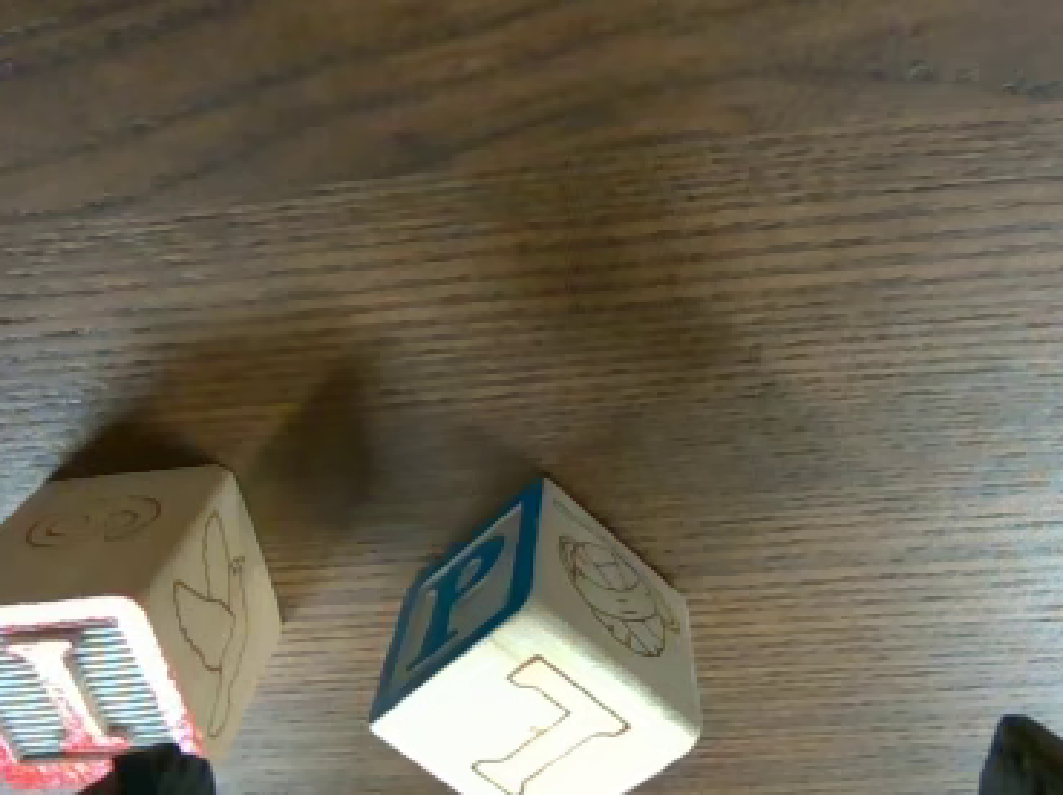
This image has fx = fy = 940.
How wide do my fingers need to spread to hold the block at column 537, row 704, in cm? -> That'd be about 4.2 cm.
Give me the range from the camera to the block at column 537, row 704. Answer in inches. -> I'd estimate 4.4 in.
